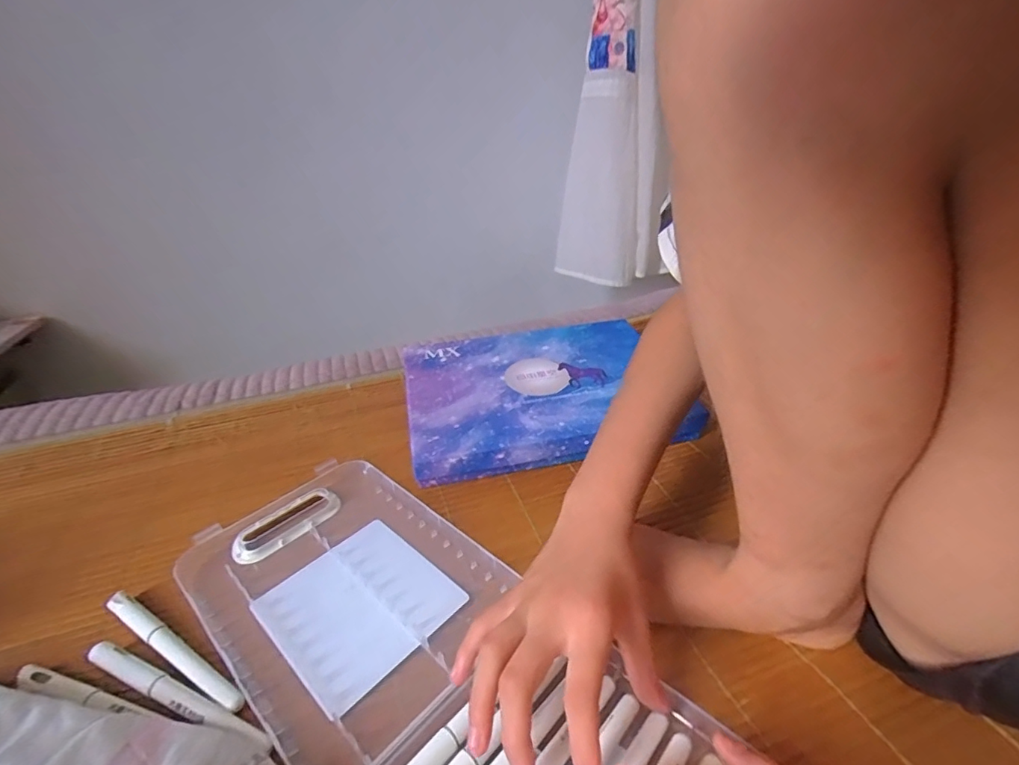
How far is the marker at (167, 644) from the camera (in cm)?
29.4
